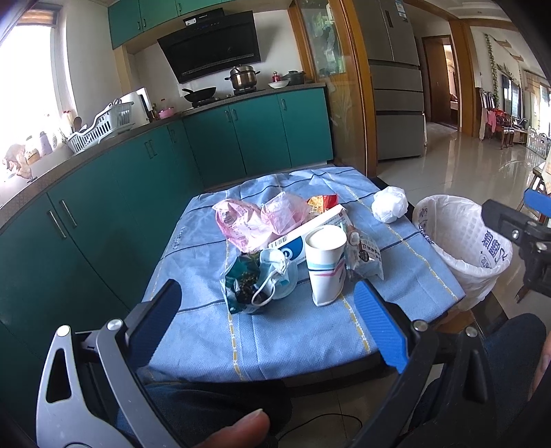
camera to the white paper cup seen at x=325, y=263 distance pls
0.238 m
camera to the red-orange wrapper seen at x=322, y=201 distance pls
0.438 m
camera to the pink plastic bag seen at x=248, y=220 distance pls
0.380 m
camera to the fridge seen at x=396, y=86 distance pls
1.360 m
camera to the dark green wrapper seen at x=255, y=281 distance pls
0.269 m
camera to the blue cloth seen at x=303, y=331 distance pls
0.240 m
